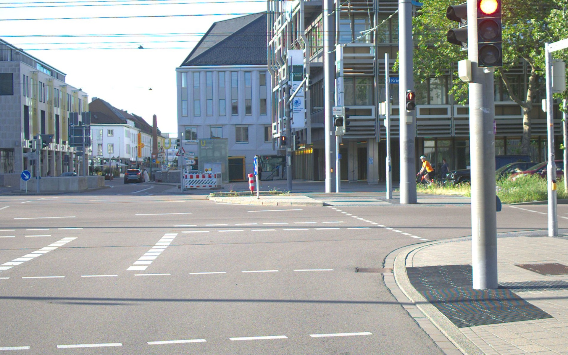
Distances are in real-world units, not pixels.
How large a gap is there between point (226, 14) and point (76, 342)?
1163 inches

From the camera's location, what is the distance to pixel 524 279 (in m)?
12.4

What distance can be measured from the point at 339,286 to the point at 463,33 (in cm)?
5006

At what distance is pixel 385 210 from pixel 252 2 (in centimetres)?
1090

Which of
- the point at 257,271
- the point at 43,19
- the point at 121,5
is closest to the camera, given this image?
the point at 257,271

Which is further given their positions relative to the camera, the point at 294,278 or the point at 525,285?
the point at 294,278

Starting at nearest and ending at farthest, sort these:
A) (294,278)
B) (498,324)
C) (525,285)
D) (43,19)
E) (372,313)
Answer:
(498,324) < (372,313) < (525,285) < (294,278) < (43,19)

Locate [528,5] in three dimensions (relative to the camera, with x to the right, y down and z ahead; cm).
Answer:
(1364, -927, 5616)

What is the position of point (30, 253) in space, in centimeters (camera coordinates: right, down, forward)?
(-402, 127, 1621)

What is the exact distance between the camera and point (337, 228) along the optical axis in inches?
849

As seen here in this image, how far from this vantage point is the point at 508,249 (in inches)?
640

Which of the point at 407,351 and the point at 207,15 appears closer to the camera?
the point at 407,351

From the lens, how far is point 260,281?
1253 centimetres

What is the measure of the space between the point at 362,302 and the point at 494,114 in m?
57.6

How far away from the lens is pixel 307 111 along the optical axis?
66923mm

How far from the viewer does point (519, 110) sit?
222 ft

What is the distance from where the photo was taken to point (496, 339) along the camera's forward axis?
8.44m

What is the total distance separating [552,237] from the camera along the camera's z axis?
1845 cm

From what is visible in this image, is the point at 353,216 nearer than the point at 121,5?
Yes

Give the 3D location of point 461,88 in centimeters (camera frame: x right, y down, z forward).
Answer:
(1178, -554, 6636)

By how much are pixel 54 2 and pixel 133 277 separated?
73.8ft

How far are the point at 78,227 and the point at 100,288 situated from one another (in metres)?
10.4

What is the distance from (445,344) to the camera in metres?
8.33
